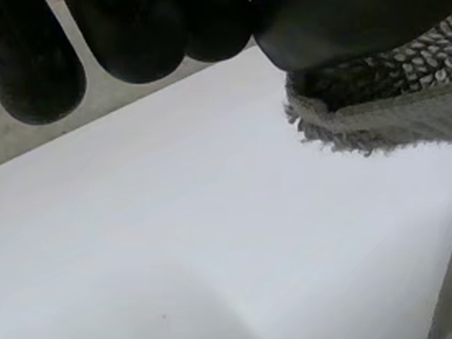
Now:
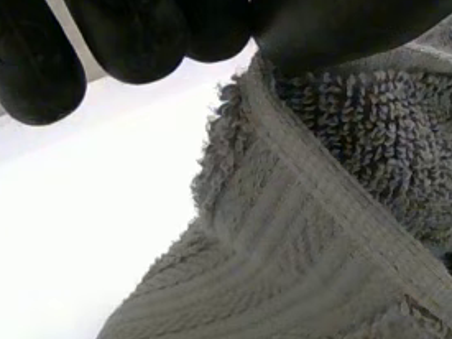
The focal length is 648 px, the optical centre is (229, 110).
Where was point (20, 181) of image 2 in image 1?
[114, 197]
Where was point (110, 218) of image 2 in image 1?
[226, 232]
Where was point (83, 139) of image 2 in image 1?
[170, 149]
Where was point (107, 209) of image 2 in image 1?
[220, 223]
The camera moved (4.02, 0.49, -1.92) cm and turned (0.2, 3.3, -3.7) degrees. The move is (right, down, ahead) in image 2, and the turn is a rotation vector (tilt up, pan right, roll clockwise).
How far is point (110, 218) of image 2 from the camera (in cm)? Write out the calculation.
Match in image 1: (226, 232)
Lens distortion: small
Without the rotation = (226, 232) rotated by (-0.2, -3.3, 3.7) degrees = (181, 233)
Disparity in x = 181 - 110 = 71 px
Pixels from centre = 181 - 229 = -48 px
Depth = (focal length * move right - pixels from centre * move ahead) / disparity = (648 * 4.02 - (-48) * (-1.92)) / 71 = (2604.96 - 92.16) / 71 = 2512.8 / 71 = 35.4 cm
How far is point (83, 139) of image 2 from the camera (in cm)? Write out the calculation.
Match in image 1: (170, 149)
Lens distortion: small
Without the rotation = (170, 149) rotated by (-0.2, -3.3, 3.7) degrees = (130, 146)
Disparity in x = 130 - 83 = 47 px
Pixels from centre = 130 - 229 = -99 px
Depth = (focal length * move right - pixels from centre * move ahead) / disparity = (648 * 4.02 - (-99) * (-1.92)) / 47 = (2604.96 - 190.08) / 47 = 2414.88 / 47 = 51.4 cm
